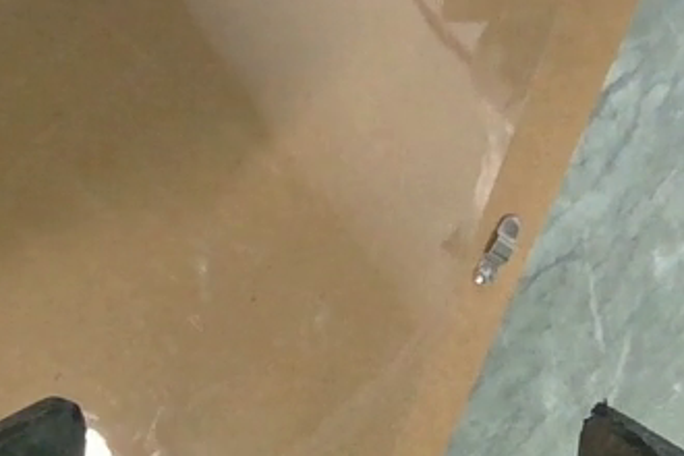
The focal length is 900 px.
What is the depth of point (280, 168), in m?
0.261
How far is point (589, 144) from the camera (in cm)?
31.5
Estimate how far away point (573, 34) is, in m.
0.302
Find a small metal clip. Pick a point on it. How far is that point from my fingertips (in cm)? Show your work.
Where the fingertips would meet: pixel (325, 417), depth ≈ 14.9 cm
Small metal clip: pixel (502, 245), depth ≈ 30.6 cm
Forward = object depth − fingertip depth = 30.6 − 14.9 = 15.7 cm
Right of the fingertips ≈ 5.4 cm
Down from the fingertips ≈ -4.0 cm
Straight-line distance = √(forward² + right² + down²) = √(15.7² + 5.4² + (-4.0)²) = 17.1 cm
